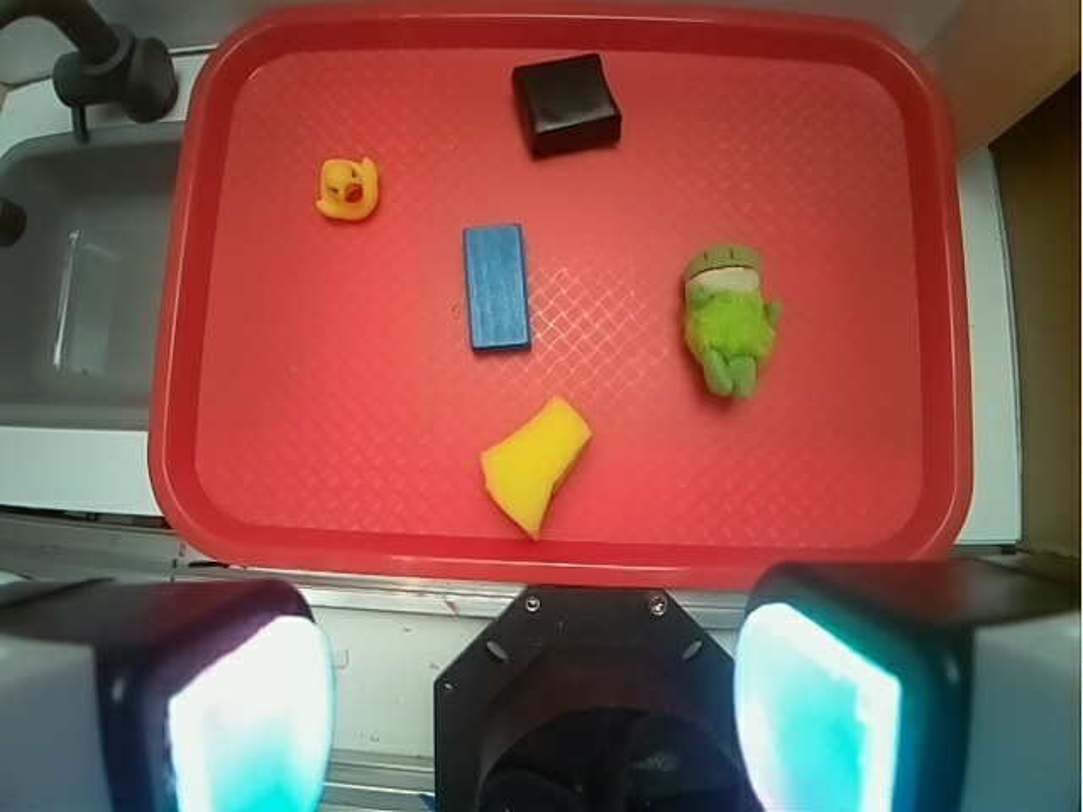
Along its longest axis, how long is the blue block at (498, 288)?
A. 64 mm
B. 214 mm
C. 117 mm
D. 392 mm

A

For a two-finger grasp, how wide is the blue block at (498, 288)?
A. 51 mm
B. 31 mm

B

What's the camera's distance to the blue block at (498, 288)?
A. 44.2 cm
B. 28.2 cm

B

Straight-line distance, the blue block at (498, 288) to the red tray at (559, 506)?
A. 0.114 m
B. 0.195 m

A

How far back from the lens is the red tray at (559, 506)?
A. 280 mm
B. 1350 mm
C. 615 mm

A

